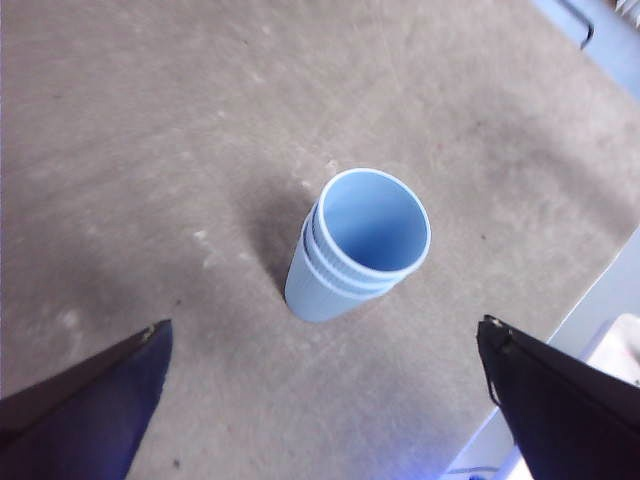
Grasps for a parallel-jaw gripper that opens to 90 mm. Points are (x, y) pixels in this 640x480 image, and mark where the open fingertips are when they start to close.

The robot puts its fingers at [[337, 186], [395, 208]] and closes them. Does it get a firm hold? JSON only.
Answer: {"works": false, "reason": "finger_hits_object"}

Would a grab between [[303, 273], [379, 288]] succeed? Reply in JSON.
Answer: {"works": false, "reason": "finger_hits_object"}

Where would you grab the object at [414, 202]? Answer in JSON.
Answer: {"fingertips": [[313, 197], [410, 276]]}

